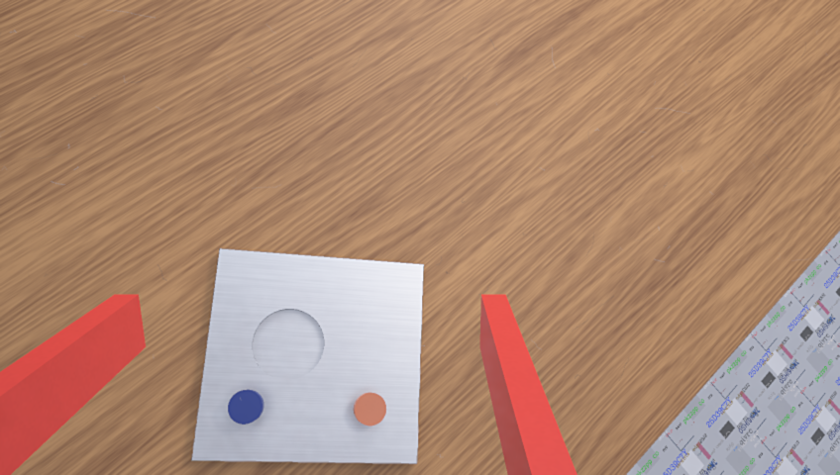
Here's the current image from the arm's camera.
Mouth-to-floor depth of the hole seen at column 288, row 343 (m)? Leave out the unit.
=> 0.004
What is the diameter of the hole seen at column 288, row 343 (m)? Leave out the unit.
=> 0.038
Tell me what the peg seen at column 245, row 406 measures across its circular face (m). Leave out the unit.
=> 0.017
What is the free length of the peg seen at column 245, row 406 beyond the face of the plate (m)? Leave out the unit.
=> 0.014
